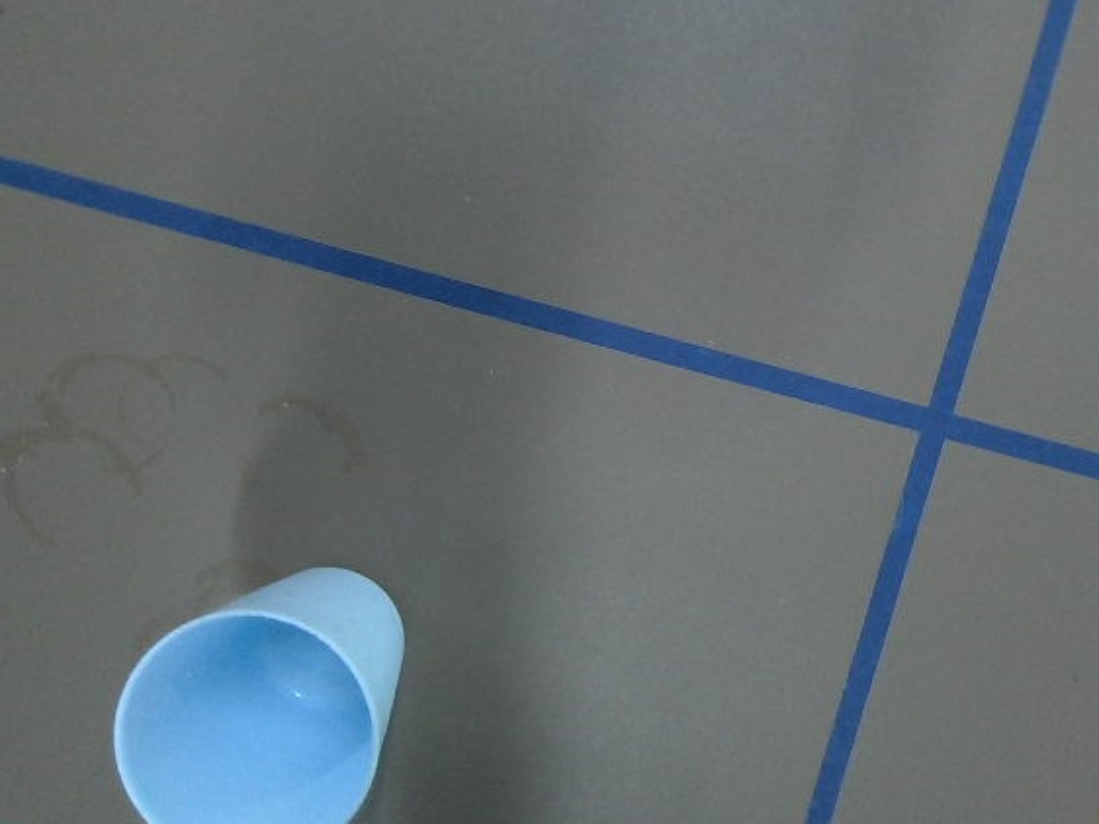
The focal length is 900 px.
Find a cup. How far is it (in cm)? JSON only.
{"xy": [255, 715], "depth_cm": 33.6}
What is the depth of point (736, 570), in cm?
34.8
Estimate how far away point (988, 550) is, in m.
0.35
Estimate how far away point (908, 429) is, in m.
0.35
